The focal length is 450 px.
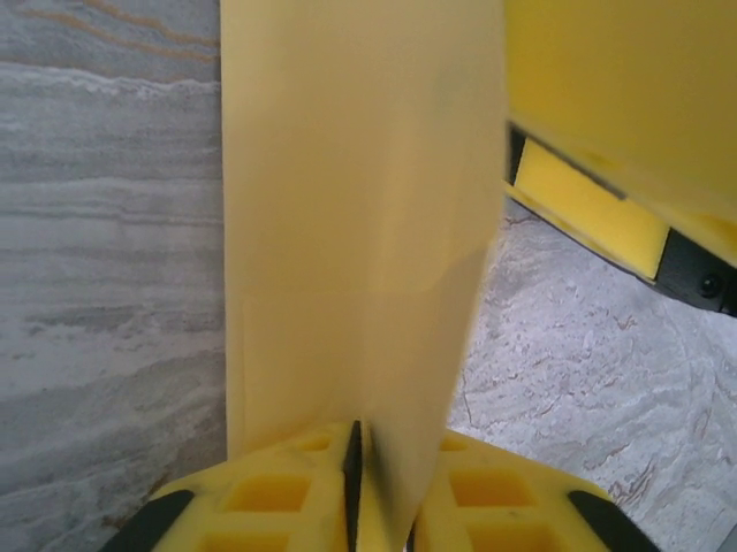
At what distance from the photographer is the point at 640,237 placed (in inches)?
3.91

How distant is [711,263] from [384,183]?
7.6 cm

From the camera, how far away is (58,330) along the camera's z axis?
2.71 inches

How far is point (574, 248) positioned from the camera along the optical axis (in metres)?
0.139

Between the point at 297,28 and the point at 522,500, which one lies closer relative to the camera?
the point at 522,500

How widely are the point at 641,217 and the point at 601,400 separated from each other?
0.082 metres

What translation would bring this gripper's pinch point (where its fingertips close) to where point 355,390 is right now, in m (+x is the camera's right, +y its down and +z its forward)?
(-0.005, -0.010, 0.006)

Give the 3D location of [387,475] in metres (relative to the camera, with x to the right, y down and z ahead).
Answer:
(0.003, 0.037, 0.084)

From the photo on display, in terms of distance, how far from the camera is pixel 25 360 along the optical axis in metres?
0.067

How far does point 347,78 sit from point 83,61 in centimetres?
4.6

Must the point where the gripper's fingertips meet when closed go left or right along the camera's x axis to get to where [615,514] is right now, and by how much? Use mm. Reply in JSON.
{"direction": "right", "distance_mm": 29}

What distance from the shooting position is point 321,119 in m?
0.090

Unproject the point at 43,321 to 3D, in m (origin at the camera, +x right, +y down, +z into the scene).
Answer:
(-0.050, 0.007, 0.068)

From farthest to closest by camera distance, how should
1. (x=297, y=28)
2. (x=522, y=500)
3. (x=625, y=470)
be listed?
1. (x=625, y=470)
2. (x=297, y=28)
3. (x=522, y=500)

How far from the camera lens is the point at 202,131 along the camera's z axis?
0.078 metres

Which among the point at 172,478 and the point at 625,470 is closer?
the point at 172,478

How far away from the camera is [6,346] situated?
66 millimetres

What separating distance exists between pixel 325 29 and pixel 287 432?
8.1cm

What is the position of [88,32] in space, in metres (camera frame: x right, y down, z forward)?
(-0.043, -0.037, 0.068)

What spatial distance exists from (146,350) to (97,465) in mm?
20

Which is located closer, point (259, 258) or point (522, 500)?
point (522, 500)

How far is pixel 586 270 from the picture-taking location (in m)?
0.143

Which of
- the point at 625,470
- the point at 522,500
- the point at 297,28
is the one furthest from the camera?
the point at 625,470

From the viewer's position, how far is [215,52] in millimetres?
78

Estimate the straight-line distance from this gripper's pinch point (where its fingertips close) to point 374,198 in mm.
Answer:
53

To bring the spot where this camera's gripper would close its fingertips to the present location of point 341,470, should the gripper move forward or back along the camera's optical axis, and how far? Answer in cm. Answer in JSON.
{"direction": "back", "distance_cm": 2.5}
